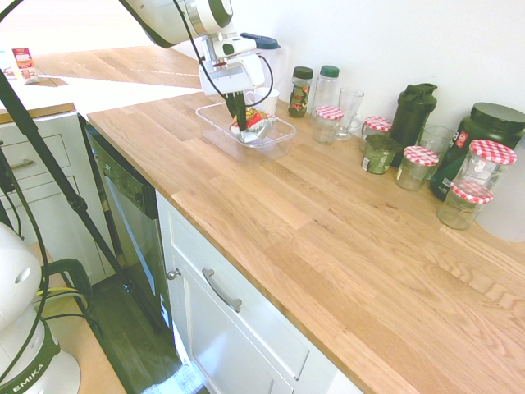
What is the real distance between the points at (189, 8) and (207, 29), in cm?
4.9
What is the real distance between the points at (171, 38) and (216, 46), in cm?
10.3
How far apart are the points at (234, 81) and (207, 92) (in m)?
0.116
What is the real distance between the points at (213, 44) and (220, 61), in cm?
4.0
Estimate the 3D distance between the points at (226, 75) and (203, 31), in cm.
12.7
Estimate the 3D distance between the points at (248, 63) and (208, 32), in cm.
10.0
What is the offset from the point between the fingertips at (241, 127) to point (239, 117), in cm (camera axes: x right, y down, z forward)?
-0.2, -1.9, -2.6
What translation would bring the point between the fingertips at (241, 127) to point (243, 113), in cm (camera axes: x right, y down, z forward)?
0.6, -3.1, -2.2
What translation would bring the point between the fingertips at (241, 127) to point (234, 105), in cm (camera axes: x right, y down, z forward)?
-1.6, -4.8, -3.4
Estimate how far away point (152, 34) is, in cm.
63.3
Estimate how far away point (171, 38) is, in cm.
65.0
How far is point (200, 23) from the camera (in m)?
0.620
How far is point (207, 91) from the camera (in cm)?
82.9
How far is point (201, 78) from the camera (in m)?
0.823
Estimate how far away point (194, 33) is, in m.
0.642
